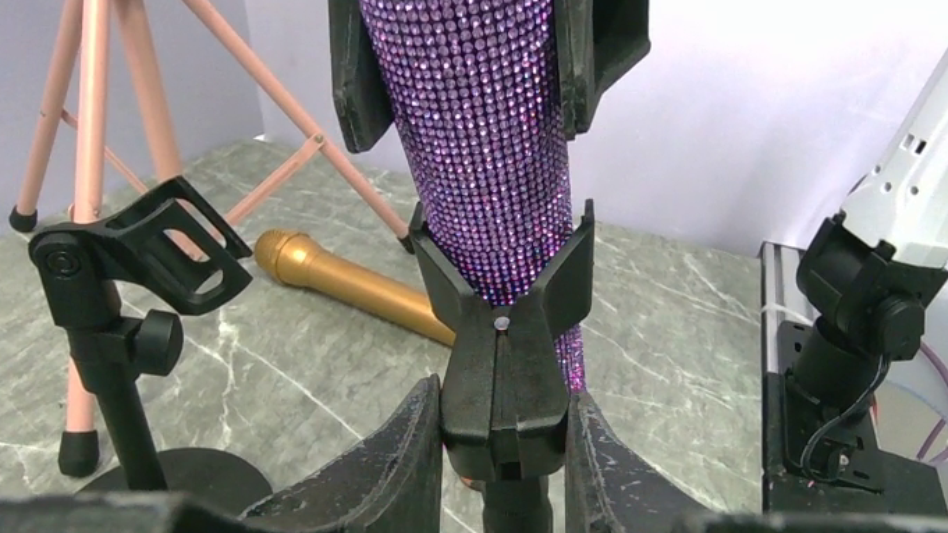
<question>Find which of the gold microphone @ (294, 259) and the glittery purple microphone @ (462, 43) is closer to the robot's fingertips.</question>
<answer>the glittery purple microphone</answer>
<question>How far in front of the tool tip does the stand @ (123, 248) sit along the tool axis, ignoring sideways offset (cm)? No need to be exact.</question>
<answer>9 cm</answer>
